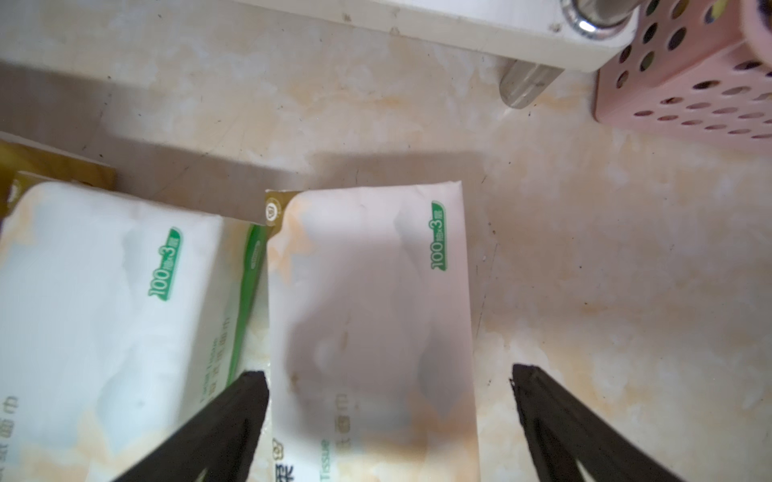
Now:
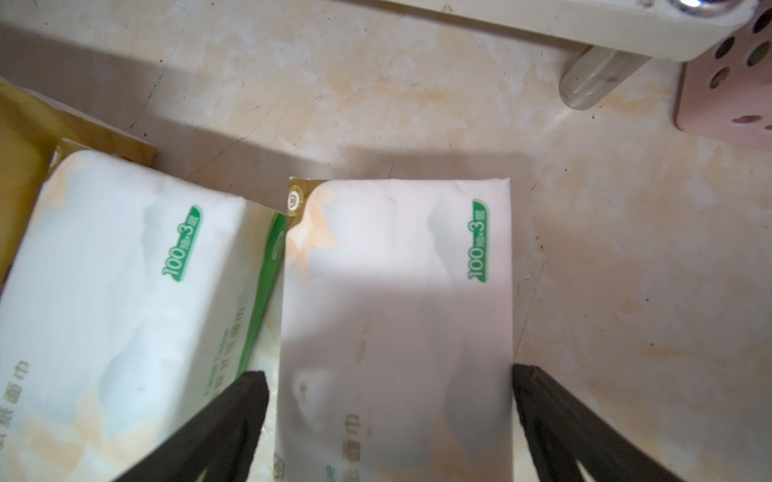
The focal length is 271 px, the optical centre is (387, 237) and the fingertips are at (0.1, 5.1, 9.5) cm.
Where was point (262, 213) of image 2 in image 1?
[238, 227]
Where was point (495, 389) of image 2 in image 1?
[459, 358]
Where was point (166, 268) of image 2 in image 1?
[152, 290]
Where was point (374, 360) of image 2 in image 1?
[356, 347]
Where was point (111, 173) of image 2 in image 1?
[79, 203]
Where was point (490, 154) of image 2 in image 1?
[444, 153]
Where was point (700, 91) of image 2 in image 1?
[610, 90]
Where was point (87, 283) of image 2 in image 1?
[69, 313]
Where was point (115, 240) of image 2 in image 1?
[94, 268]
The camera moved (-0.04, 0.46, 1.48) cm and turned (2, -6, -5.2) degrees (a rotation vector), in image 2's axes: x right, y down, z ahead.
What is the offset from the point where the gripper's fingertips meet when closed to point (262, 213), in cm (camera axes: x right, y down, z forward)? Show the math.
Match in image 1: (238, 227)
Lens distortion: small
With the camera's turn undone = (238, 227) rotated by (-2, 6, 5.2) degrees = (274, 225)
Parallax in x = 274 − 262 = 12 px
Pixels from centre = 274 − 387 = -113 px
Depth = (focal length × move right − pixels from centre × move ahead) ÷ parallax = (271 × (-0.04) − (-113) × 1.48) ÷ 12 = (-10.84 − (-167.24)) ÷ 12 = 156.4 ÷ 12 = 13.0 cm
Right of the camera = (x − centre x) × depth ÷ focal length = (262 − 387) × 13.0 ÷ 271 = -6.0 cm
Down from the camera = (y − centre y) × depth ÷ focal length = (213 − 237) × 13.0 ÷ 271 = -1.2 cm
From the fingertips = (right, down, depth) − fingertips = (-6.0, -1.2, 13.0) − (0.1, 5.1, 9.5) = (-6.1, -6.3, 3.5) cm
Is that point where the fingertips would close? no
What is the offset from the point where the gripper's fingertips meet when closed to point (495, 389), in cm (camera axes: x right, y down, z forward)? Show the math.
Match in image 1: (459, 358)
Lens distortion: small
With the camera's turn undone = (459, 358) rotated by (-2, 6, 5.2) degrees = (479, 381)
Parallax in x = 479 − 495 = -16 px
Pixels from centre = 479 − 387 = 92 px
Depth = (focal length × move right − pixels from centre × move ahead) ÷ parallax = (271 × (-0.04) − 92 × 1.48) ÷ (-16) = (-10.84 − 136.16) ÷ (-16) = -147 ÷ (-16) = 9.2 cm
Right of the camera ≈ 3.7 cm
Down from the camera ≈ 4.8 cm
From the fingertips = (right, down, depth) − fingertips = (3.7, 4.8, 9.2) − (0.1, 5.1, 9.5) = (3.6, -0.3, -0.3) cm
Is that point where the fingertips would close? maybe
